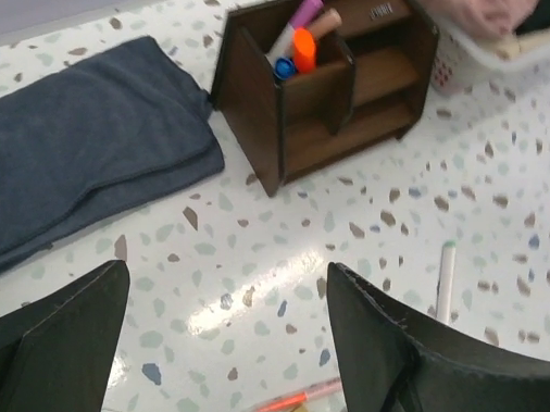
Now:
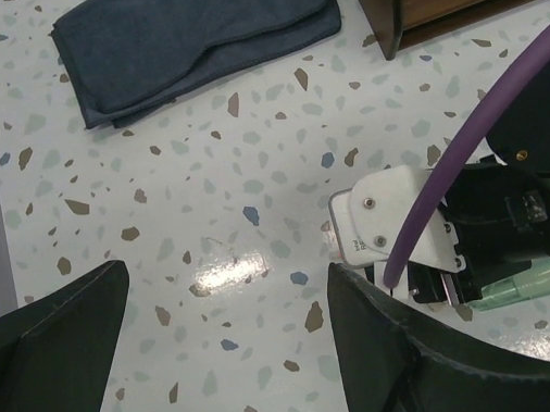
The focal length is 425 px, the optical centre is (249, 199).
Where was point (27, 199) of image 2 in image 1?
out of view
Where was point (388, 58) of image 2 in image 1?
[270, 195]
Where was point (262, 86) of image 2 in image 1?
[151, 227]
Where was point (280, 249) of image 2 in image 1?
[188, 408]
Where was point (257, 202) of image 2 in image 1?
[157, 357]
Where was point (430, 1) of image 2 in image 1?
[305, 150]
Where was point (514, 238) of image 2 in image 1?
moved
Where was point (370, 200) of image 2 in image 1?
moved
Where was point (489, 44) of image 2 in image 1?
[351, 182]
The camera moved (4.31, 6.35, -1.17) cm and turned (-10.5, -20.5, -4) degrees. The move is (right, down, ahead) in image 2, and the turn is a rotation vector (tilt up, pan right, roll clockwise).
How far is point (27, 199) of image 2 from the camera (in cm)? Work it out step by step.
Match in image 1: out of view, so can't triangulate
Estimated depth ≈ 45.2 cm
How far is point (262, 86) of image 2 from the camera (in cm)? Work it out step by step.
Match in image 1: (151, 227)
Lens distortion: small
Corrected for the turn = (151, 227) rotated by (10.5, 20.5, 4) degrees = (306, 147)
Shift in y = 147 − 86 = 61 px
Pixels from centre = 147 − 199 = -52 px
Depth = (focal length × move down − pixels from centre × move ahead) ÷ shift = (425 × 6.35 − (-52) × (-1.17)) ÷ 61 = (2698.75 − 60.84) ÷ 61 = 2637.91 ÷ 61 = 43.2 cm
